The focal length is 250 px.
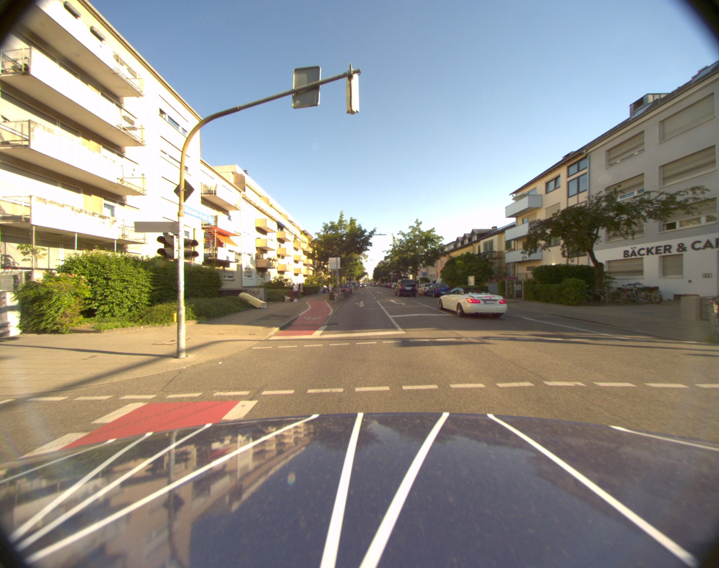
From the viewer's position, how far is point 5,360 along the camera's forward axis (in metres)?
6.11

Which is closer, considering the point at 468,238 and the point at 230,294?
the point at 230,294

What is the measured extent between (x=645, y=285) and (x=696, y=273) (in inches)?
102

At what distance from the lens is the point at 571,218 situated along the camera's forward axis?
40.2ft

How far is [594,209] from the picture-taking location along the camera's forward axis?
12.8 m

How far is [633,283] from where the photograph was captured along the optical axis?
48.1ft

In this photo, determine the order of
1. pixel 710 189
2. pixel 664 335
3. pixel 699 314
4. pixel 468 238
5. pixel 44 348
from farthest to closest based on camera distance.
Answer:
1. pixel 468 238
2. pixel 710 189
3. pixel 699 314
4. pixel 664 335
5. pixel 44 348

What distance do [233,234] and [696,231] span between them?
3361 centimetres

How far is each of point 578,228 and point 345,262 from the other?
70.3 ft

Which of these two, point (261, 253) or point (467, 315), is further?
point (261, 253)

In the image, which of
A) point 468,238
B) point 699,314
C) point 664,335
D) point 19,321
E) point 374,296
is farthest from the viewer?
point 468,238

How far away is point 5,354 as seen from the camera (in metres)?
6.55

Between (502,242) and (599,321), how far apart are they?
2724 cm

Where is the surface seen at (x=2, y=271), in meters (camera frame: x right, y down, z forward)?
(-13.78, -0.60, 9.72)

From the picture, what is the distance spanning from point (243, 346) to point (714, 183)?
24099mm

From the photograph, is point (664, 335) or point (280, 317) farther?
point (280, 317)

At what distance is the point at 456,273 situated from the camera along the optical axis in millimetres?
31502

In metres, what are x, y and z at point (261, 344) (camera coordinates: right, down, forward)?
(-3.10, 1.79, 7.87)

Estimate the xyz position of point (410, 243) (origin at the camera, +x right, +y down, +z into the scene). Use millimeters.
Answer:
(7704, -6765, 39191)

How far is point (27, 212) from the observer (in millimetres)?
10323

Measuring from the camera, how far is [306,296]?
28960 mm

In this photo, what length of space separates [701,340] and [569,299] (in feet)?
25.9

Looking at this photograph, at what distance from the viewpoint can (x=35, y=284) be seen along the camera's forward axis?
7920mm
